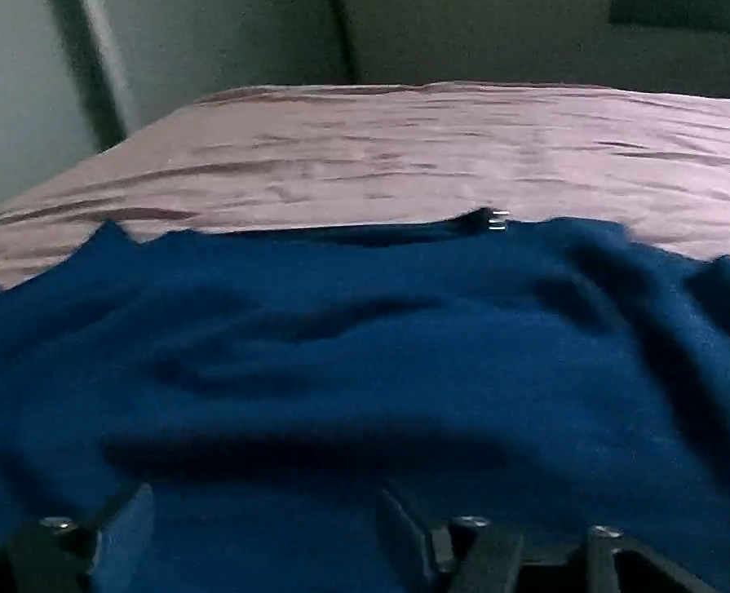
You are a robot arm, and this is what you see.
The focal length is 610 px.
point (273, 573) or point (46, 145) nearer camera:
point (273, 573)
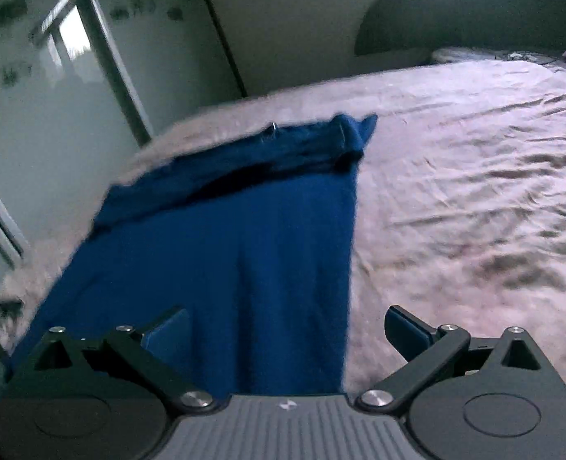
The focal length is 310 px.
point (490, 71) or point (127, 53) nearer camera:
point (490, 71)
